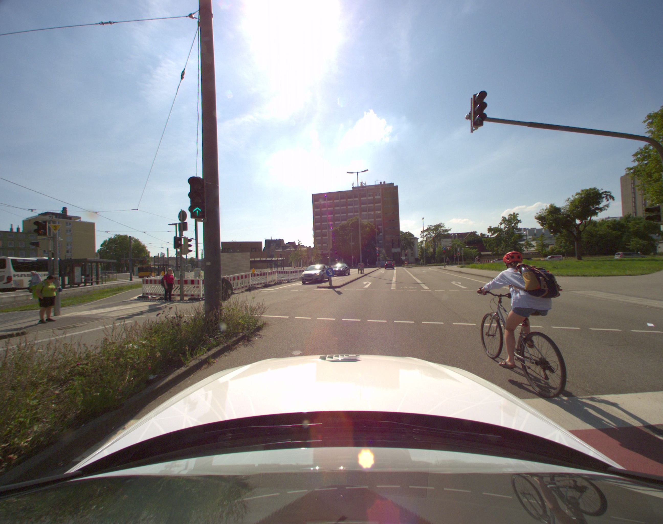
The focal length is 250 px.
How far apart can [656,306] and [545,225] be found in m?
43.6

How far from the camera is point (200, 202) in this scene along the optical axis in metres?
5.00

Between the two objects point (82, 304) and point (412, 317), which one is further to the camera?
point (82, 304)

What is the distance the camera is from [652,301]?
8.22 metres

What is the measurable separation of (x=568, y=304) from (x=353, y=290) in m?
8.48

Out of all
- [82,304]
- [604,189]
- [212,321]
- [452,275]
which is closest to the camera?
[212,321]

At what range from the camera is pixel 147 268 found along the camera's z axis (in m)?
55.4

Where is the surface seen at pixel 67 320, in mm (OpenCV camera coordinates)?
(-8971, 1980, 8296)

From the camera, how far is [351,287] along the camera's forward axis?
586 inches

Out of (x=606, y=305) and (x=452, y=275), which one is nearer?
(x=606, y=305)

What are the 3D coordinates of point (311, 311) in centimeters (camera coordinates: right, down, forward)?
(-80, 160, 794)

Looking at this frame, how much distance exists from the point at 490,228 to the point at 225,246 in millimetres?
78151

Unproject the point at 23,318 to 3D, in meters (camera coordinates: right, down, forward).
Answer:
(-11.66, 2.13, 9.27)

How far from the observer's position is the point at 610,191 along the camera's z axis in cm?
3496

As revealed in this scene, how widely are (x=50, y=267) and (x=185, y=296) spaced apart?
21.3 m

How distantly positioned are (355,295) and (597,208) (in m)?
45.7

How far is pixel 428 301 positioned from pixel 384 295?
2.43 m

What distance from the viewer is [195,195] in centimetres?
492

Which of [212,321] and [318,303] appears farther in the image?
[318,303]

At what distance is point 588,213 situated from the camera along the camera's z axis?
3613cm

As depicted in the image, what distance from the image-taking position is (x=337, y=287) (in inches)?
597

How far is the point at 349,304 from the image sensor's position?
9.25 metres

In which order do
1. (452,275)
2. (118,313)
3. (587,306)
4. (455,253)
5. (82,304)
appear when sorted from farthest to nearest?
(455,253) > (452,275) > (82,304) > (118,313) > (587,306)
